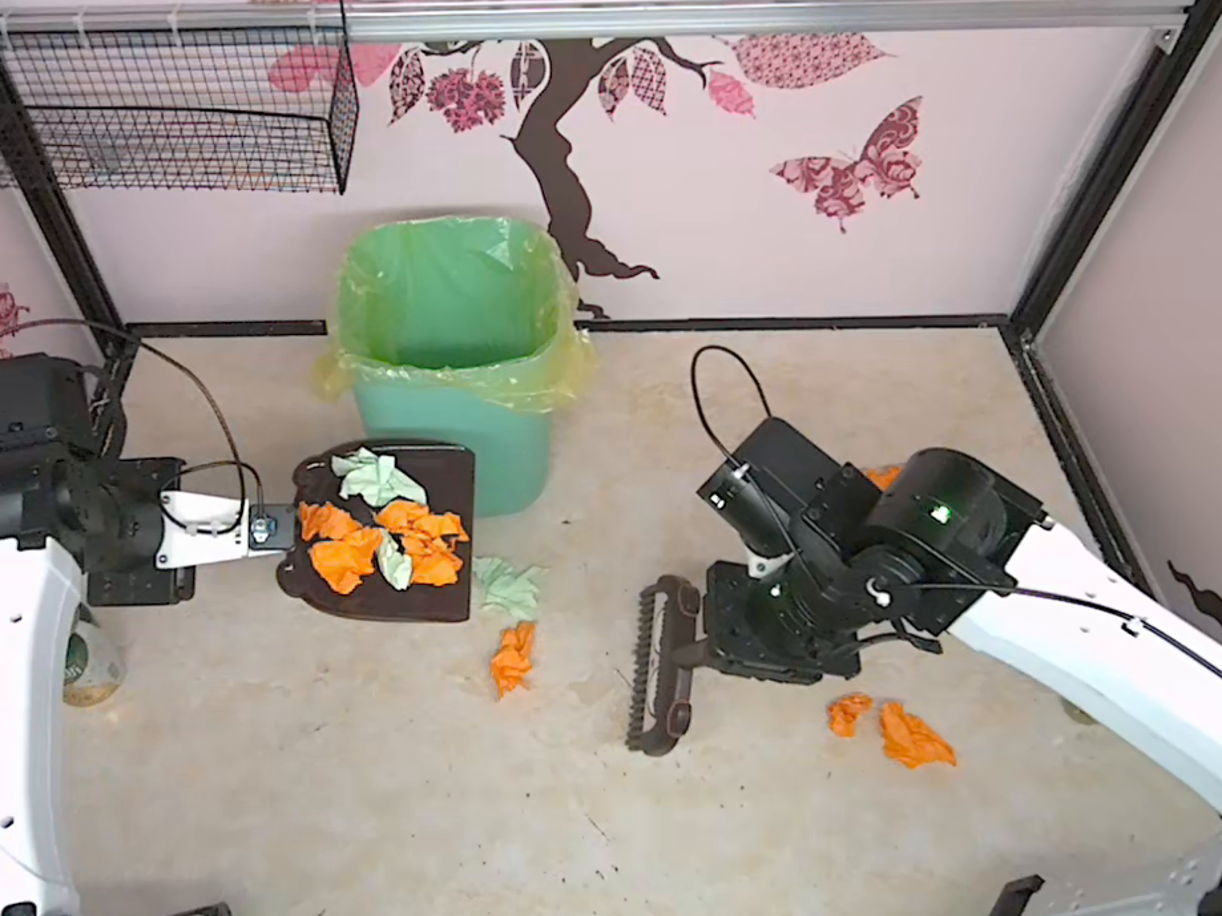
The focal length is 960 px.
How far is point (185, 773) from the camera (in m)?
0.888
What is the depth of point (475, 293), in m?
1.035
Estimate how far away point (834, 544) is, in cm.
51.7
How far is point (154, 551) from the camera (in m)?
0.649
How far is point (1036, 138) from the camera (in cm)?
110.6
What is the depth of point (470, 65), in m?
1.004
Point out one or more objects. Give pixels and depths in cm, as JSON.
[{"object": "small orange scrap front", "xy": [843, 715], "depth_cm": 89.8}, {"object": "black wire mesh basket", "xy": [277, 116], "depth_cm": 83.9}, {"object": "orange scrap", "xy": [906, 734], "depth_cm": 87.7}]
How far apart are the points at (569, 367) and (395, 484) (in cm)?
20.8
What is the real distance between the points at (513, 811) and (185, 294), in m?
0.766
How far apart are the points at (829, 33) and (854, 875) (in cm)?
80.6
